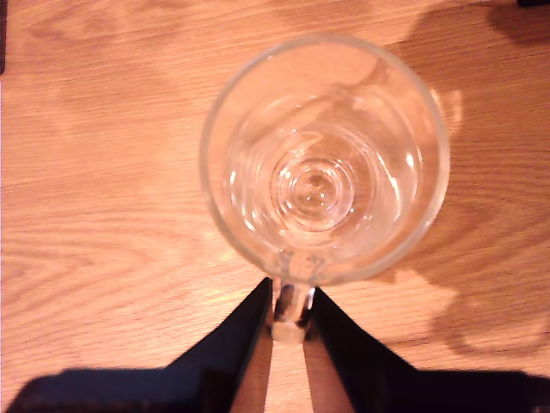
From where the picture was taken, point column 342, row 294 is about 0.209 meters away.
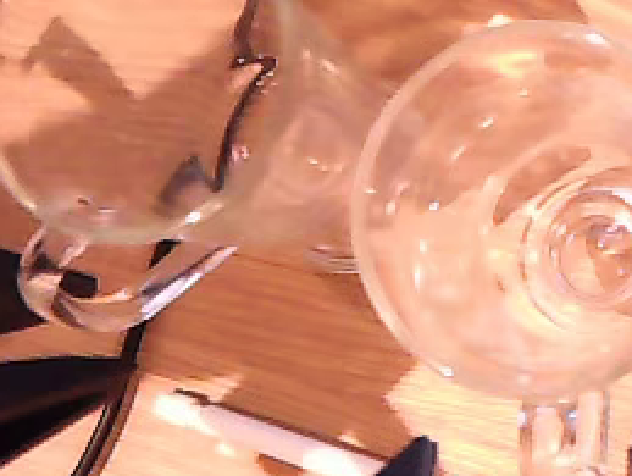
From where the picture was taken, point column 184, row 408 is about 0.318 meters away.
